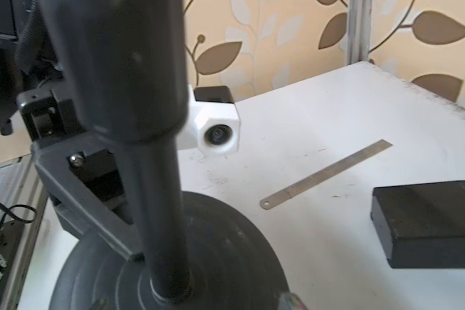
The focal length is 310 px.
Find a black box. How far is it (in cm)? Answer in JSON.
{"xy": [442, 224], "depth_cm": 29.7}
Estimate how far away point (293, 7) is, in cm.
65.4
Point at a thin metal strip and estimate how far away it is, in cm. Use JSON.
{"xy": [381, 146], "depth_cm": 46.0}
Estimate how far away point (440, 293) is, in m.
0.29
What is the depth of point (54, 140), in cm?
18.9
